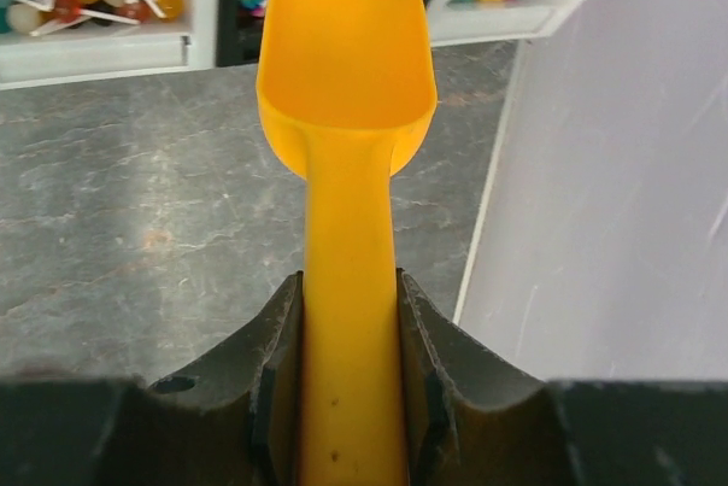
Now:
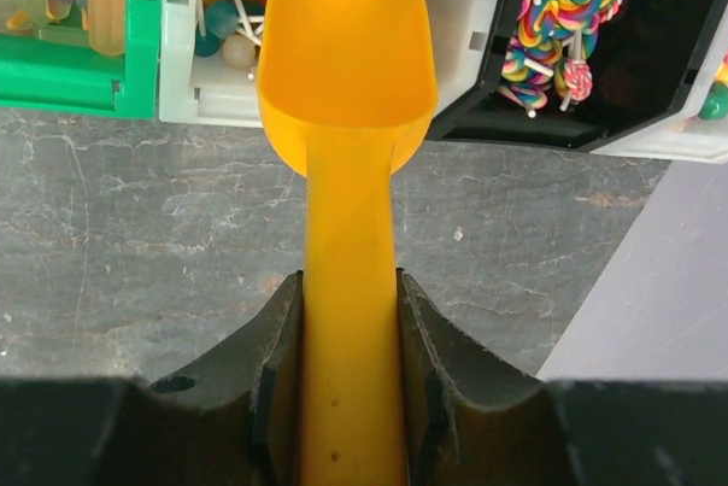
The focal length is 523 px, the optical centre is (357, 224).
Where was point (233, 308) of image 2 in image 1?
[121, 269]
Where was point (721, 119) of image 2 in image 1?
out of view
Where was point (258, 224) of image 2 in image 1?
[118, 184]
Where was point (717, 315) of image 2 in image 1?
[592, 179]
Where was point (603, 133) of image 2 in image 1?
hidden
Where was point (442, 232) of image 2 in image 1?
hidden
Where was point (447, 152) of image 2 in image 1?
hidden
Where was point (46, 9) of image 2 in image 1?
out of view
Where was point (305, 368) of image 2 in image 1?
on the gripper
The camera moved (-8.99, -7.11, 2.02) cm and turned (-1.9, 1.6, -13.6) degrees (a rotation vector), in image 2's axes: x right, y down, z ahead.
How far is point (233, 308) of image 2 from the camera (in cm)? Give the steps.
Match in image 1: (121, 269)
Lens distortion: small
Corrected for the turn = (121, 269) rotated by (1.9, -1.6, 13.6) degrees = (101, 193)
Shift in x = 101 - 233 = -132 px
Pixels from centre = 101 - 357 = -256 px
Depth = (focal length * move right - pixels from centre * move ahead) / shift = (523 * (-8.99) - (-256) * 2.02) / (-132) = (-4701.77 - (-517.12)) / (-132) = -4184.65 / (-132) = 31.7 cm
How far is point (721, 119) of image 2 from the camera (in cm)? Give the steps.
Match in image 1: out of view, so can't triangulate
Estimated depth ~ 33.9 cm
